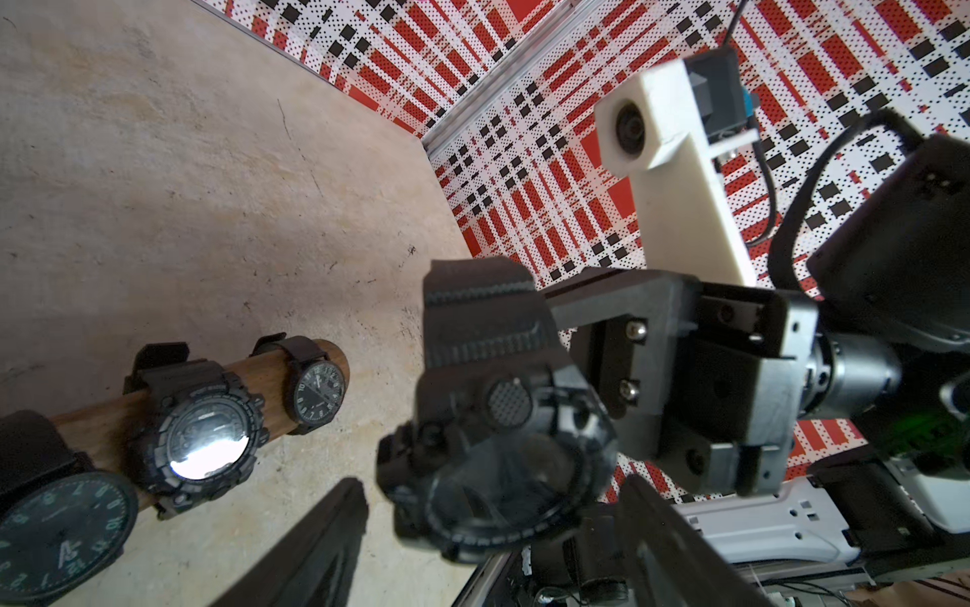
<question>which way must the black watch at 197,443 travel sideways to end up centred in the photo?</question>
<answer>Right</answer>
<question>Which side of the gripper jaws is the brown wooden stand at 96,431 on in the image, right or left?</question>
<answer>Left</answer>
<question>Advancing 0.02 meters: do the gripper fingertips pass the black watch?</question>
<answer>No</answer>
